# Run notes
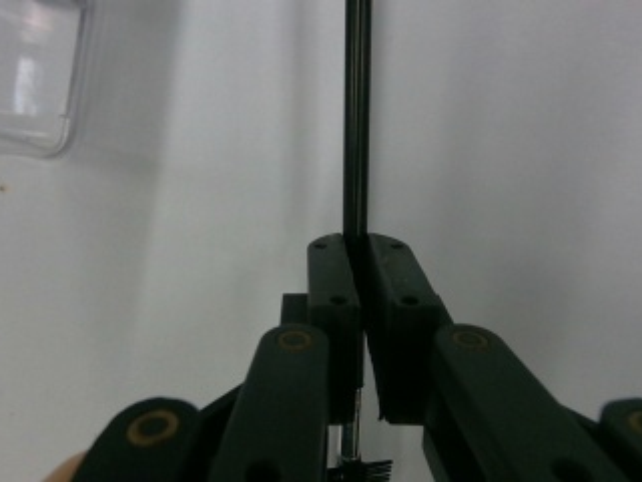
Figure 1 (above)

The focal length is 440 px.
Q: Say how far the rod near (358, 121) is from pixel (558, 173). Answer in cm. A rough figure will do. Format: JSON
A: {"estimate_cm": 6}
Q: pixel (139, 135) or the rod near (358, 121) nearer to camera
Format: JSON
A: {"estimate": "rod near (358, 121)"}
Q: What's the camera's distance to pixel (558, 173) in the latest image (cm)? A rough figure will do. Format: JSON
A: {"estimate_cm": 12}
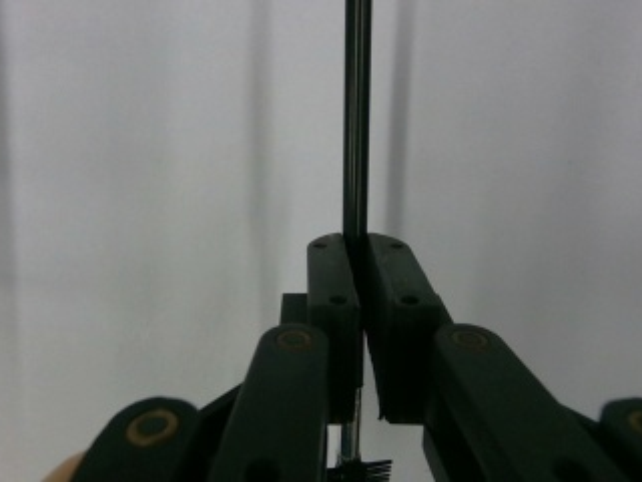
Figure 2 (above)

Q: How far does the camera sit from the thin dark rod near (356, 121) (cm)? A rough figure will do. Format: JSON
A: {"estimate_cm": 9}
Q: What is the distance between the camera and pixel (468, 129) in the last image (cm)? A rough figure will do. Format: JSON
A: {"estimate_cm": 15}
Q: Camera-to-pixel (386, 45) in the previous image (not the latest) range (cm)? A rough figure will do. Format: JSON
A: {"estimate_cm": 12}
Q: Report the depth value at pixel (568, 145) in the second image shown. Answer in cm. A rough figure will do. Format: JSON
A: {"estimate_cm": 15}
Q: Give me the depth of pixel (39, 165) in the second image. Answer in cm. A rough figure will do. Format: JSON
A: {"estimate_cm": 16}
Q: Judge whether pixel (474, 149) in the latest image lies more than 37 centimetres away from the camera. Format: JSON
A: {"estimate": false}
